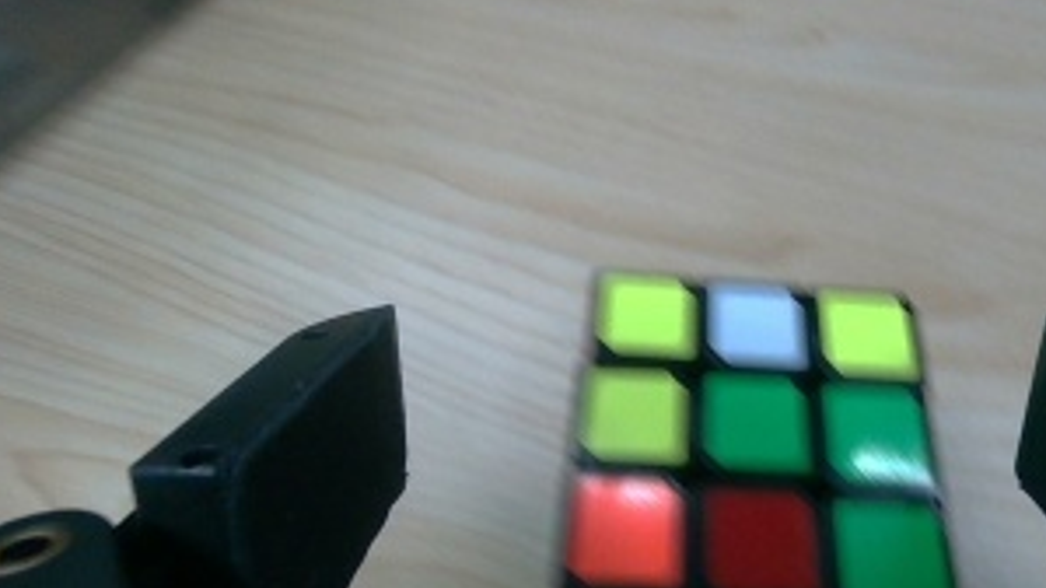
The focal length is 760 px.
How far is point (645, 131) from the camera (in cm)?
23.8
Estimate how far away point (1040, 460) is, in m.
0.086
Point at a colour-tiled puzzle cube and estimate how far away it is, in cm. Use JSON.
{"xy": [757, 551], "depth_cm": 10.7}
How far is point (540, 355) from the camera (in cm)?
19.0
